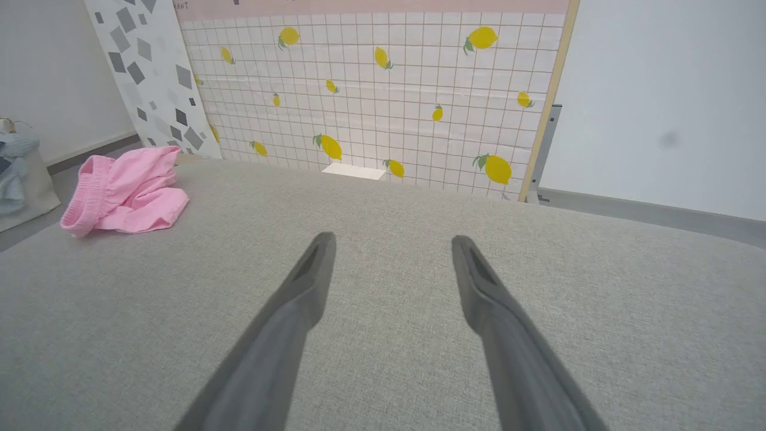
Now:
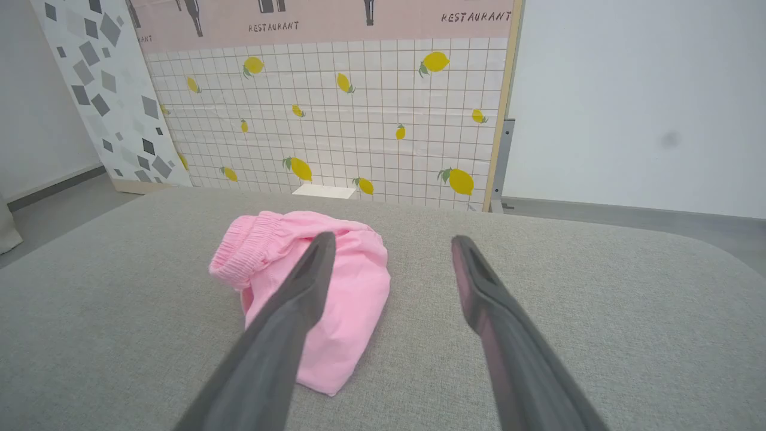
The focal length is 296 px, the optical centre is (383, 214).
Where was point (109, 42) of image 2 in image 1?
[145, 8]
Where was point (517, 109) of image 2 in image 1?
[563, 93]
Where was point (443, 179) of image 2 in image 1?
[479, 166]
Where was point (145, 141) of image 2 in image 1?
[178, 111]
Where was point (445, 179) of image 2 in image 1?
[481, 166]
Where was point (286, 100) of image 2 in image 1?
[320, 75]
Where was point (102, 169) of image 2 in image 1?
[136, 137]
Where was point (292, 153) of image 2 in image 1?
[323, 130]
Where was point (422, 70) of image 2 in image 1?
[467, 47]
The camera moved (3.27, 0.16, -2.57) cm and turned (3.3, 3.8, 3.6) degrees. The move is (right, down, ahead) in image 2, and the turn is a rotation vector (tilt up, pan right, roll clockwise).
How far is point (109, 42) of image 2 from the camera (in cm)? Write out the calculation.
Same point in image 1: (145, 8)
Lens distortion: too large to triangulate
Depth by eye ≈ 106.0 cm
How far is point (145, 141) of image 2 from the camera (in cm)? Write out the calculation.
Same point in image 1: (178, 111)
Lens distortion: small
Without the rotation = (178, 111) rotated by (-3.3, -3.8, -3.6) degrees = (146, 139)
Shift in y = 139 - 141 = -2 px, too small to triangulate
Depth by eye ≈ 126.4 cm
